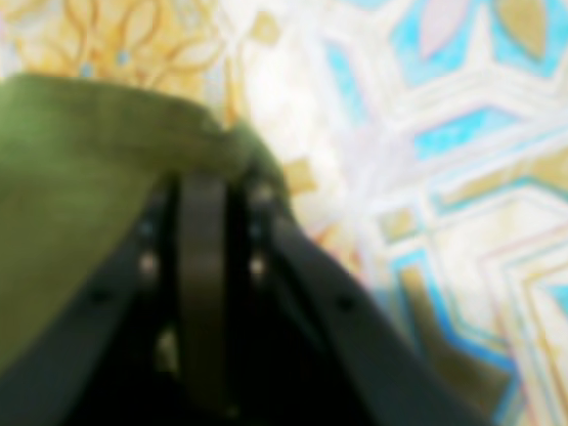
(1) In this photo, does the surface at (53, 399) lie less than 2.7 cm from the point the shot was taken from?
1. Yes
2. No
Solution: 2. No
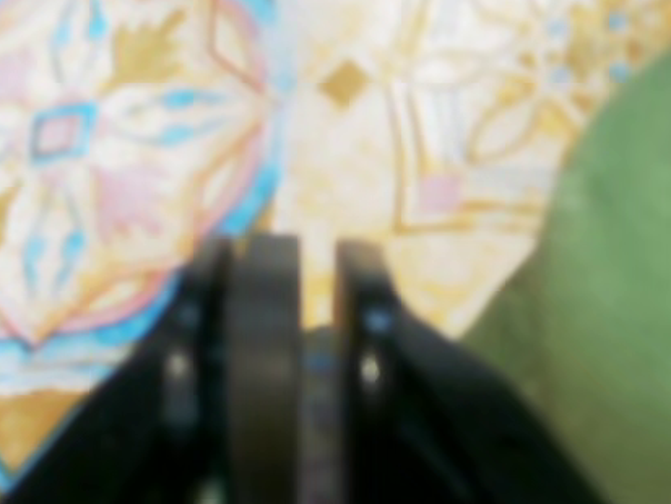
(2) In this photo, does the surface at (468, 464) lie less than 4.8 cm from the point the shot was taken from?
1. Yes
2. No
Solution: 2. No
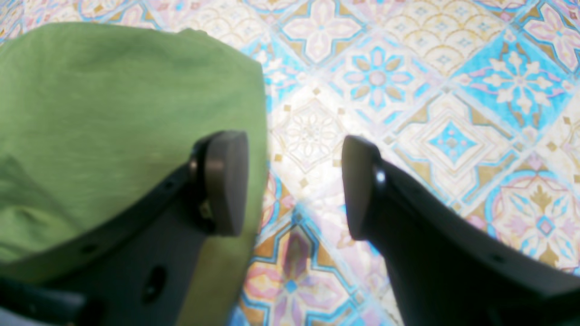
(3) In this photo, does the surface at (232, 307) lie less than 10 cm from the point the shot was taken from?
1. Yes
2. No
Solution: 2. No
